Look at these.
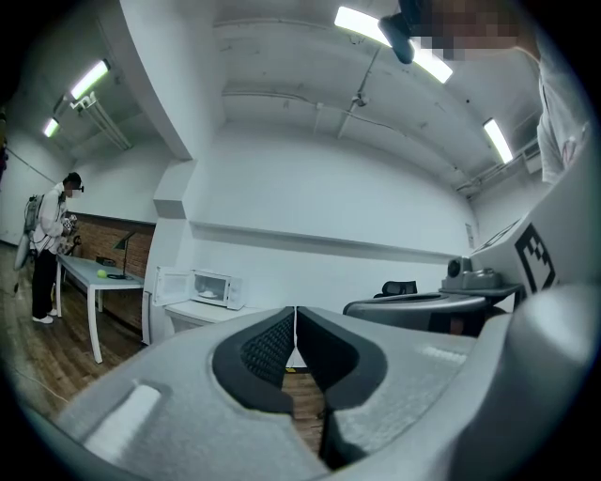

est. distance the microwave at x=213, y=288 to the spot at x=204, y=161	147 centimeters
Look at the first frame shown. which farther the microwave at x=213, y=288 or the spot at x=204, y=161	the spot at x=204, y=161
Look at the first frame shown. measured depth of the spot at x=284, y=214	143 centimeters
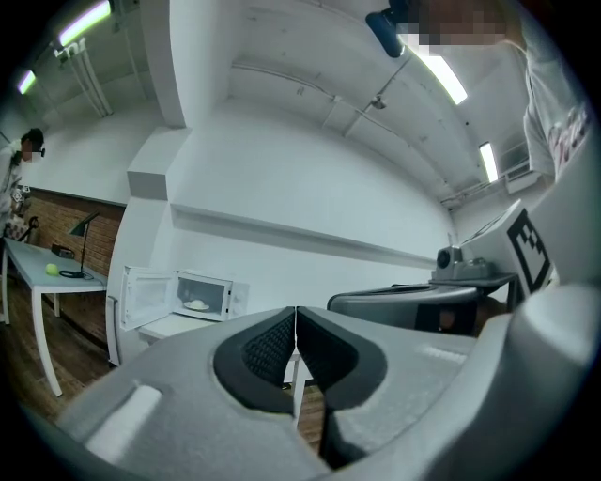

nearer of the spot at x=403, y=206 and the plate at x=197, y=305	the plate at x=197, y=305
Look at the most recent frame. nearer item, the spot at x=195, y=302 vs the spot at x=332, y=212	the spot at x=195, y=302
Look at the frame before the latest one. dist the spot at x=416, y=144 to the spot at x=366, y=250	205 centimeters
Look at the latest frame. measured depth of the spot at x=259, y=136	129 centimeters
